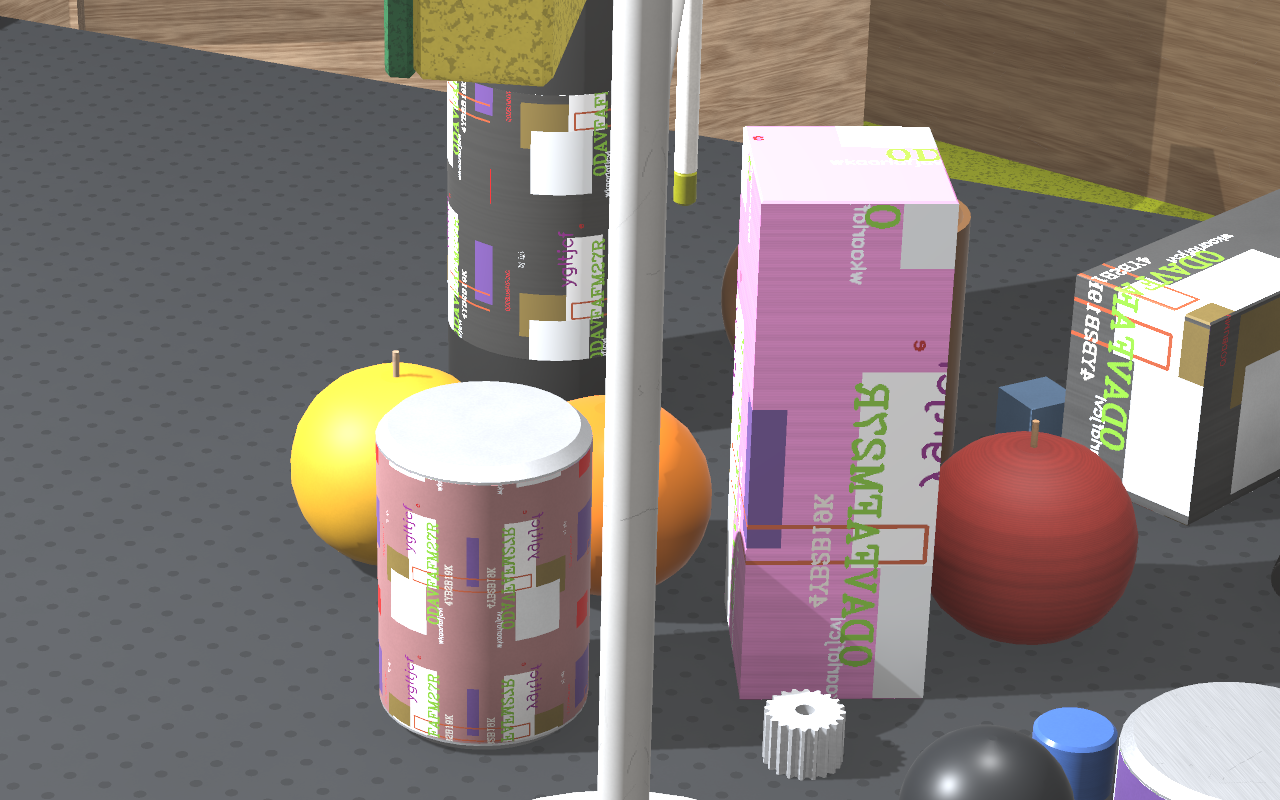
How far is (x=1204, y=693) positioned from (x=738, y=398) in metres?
0.194

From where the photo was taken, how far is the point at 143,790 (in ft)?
3.391

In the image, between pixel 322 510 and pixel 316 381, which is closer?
pixel 322 510

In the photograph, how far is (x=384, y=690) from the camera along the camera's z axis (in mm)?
1073

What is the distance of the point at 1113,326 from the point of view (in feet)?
4.002

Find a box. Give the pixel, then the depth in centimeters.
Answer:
(837, 408), 104.6 centimeters

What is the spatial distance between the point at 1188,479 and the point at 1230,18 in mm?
2638

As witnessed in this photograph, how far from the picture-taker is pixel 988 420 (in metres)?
1.306

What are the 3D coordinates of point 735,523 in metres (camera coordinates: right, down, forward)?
(0.035, 0.045, 1.110)

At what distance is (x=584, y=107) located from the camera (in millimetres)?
1210

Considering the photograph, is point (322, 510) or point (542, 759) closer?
point (542, 759)

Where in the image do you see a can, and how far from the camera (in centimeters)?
(484,563), 102.5 centimeters

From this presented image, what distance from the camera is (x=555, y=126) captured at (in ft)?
3.974

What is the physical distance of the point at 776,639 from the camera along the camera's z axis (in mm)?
1084

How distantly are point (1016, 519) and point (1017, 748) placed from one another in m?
0.144

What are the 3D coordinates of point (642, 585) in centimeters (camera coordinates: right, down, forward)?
(0.1, 5.4, 89.4)

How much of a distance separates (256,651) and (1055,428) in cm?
35.7

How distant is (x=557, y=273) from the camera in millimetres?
1239

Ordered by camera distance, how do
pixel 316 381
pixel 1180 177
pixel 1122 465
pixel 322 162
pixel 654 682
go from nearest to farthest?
pixel 654 682 < pixel 1122 465 < pixel 316 381 < pixel 322 162 < pixel 1180 177
